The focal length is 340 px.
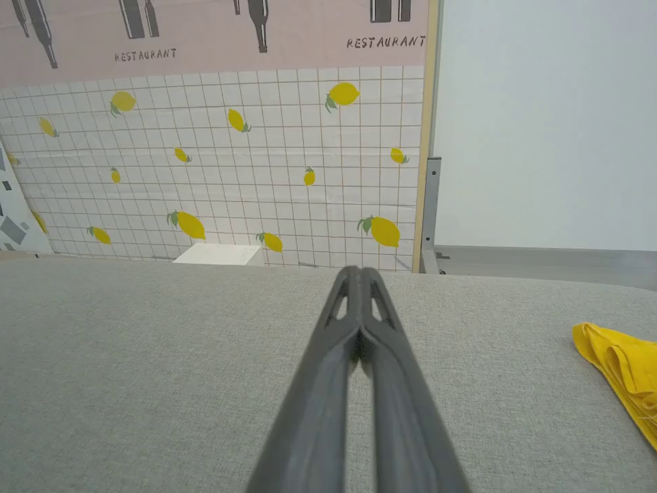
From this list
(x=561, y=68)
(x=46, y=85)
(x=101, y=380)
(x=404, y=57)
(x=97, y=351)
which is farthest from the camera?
(x=46, y=85)

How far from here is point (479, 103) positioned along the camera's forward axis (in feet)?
2.971

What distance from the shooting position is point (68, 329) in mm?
368

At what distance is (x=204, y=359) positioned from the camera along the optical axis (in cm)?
31.3

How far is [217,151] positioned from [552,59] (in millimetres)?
912

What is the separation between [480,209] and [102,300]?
990 mm

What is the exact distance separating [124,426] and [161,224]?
36.77 inches

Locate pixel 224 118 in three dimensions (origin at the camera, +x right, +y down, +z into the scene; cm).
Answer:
(-27.0, -33.2, 89.3)

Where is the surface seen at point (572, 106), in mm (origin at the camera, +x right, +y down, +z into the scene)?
(658, -378, 862)

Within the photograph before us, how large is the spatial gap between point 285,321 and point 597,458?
10.83 inches

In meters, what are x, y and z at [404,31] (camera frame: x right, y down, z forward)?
(0.170, -0.476, 0.733)

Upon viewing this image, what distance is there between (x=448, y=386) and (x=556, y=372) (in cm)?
9.8

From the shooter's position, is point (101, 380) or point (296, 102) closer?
point (101, 380)

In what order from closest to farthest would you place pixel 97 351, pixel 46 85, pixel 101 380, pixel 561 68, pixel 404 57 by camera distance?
pixel 101 380 → pixel 97 351 → pixel 404 57 → pixel 561 68 → pixel 46 85

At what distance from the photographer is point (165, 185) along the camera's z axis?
3.347 feet

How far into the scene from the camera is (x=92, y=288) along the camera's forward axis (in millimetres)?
450

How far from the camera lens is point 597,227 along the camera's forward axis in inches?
38.88

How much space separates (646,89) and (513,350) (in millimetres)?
972

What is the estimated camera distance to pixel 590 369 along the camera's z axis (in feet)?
0.907

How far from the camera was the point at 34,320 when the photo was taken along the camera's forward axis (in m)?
0.387

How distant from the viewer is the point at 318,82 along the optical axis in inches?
31.91

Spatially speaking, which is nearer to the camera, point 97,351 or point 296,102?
point 97,351

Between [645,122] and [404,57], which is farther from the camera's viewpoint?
[645,122]
